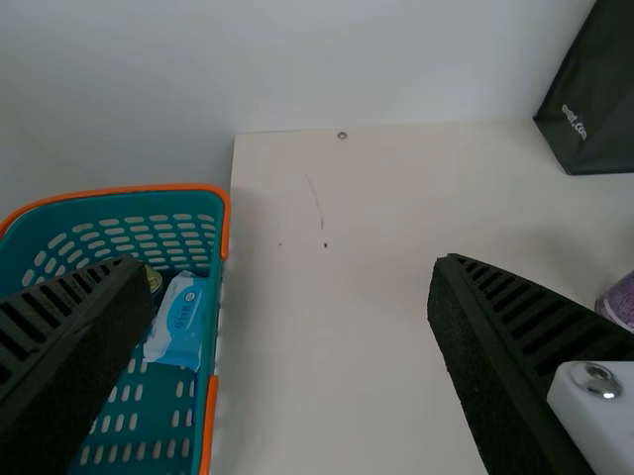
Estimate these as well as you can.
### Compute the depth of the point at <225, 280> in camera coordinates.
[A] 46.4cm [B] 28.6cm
A

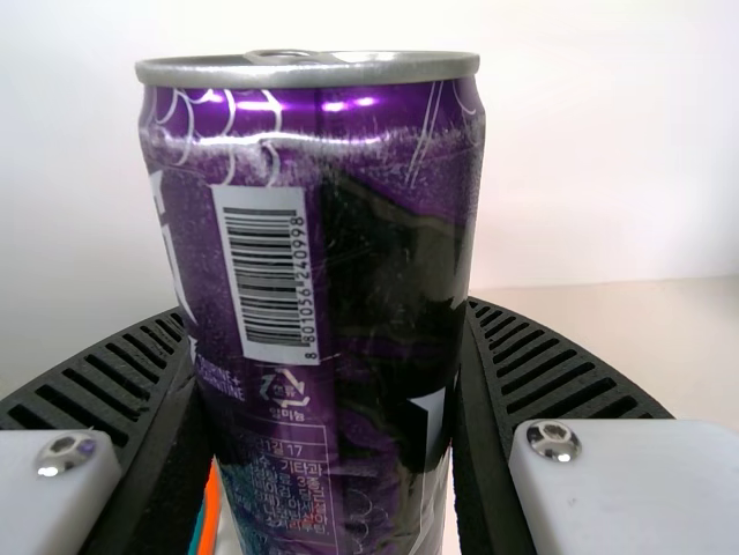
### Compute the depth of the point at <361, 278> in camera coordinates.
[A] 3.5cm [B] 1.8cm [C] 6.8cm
C

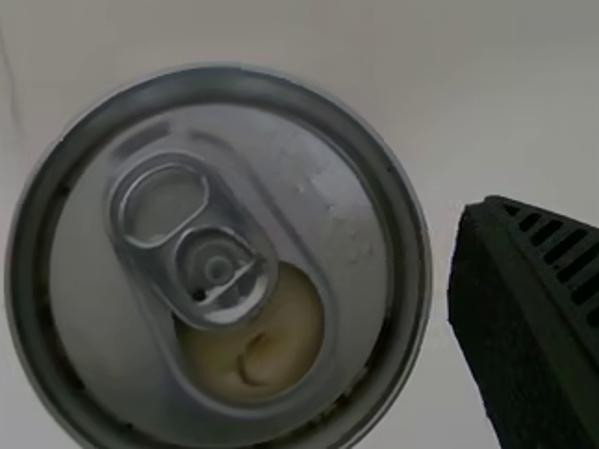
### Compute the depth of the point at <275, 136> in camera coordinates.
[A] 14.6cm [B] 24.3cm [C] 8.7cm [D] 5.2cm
B

